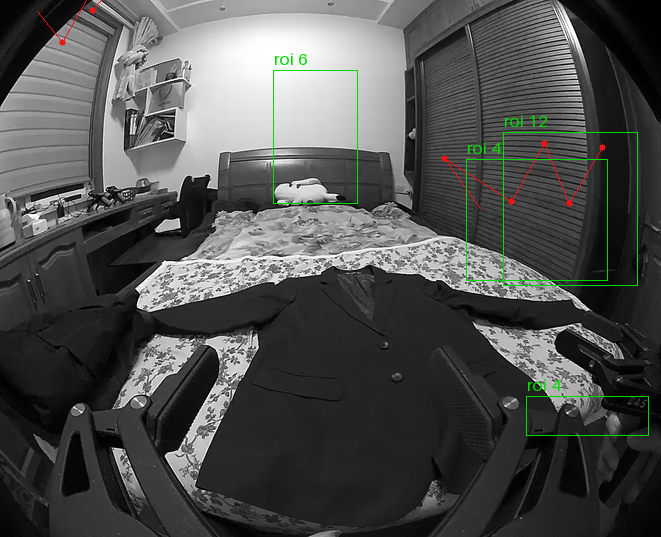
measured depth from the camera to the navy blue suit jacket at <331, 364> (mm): 372
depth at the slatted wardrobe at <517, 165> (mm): 734
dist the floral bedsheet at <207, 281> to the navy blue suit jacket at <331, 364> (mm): 493
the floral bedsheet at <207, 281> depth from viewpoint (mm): 695
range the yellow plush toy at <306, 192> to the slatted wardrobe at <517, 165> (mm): 1312
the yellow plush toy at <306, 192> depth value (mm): 1679
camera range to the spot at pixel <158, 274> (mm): 709
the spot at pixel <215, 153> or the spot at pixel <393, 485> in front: spot at pixel <393, 485>
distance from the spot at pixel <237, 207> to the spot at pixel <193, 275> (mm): 968
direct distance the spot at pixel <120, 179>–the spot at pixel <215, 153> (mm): 823
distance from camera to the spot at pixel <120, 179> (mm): 1415
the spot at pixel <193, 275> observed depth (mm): 731
